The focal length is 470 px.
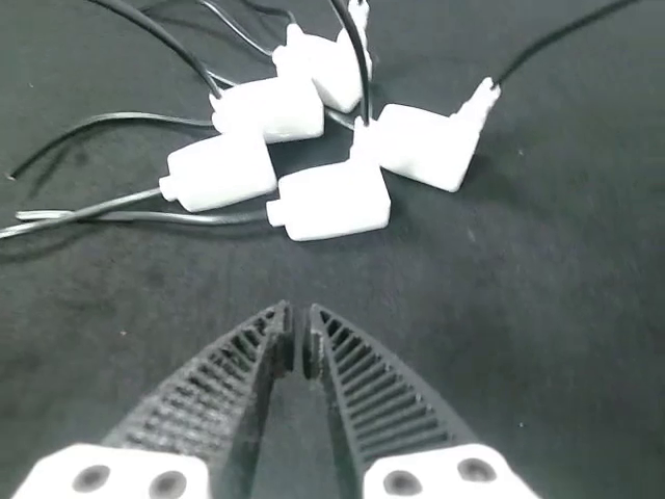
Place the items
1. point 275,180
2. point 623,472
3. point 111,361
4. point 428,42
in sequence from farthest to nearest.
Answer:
1. point 428,42
2. point 275,180
3. point 111,361
4. point 623,472

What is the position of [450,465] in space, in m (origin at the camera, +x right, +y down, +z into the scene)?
(0.020, 0.037, 0.078)

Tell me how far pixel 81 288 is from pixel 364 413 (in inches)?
7.08

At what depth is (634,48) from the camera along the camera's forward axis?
10.00 inches

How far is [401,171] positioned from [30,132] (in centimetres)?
21.3

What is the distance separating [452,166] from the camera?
0.218 metres

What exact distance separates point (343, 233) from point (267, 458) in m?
0.100

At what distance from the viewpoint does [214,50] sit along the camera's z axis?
0.285 meters

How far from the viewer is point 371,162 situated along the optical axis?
0.211 m

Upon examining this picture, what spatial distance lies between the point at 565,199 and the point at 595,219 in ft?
0.051

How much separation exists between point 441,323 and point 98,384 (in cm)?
14.8

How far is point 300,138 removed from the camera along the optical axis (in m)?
0.252

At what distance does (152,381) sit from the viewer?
20.0cm

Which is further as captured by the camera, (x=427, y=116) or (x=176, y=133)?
(x=176, y=133)

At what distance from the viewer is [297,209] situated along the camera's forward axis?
216 mm

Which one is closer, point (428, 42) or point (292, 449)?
point (292, 449)

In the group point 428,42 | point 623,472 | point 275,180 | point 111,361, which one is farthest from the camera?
point 428,42

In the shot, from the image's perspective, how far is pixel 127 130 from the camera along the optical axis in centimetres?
26.5

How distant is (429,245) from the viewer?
0.214 m

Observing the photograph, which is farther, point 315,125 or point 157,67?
point 157,67

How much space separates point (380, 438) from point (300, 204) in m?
0.141

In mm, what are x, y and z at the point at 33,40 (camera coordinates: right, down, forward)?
(-190, -132, 307)

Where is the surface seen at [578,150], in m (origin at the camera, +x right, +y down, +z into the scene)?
(0.122, -0.045, 0.230)
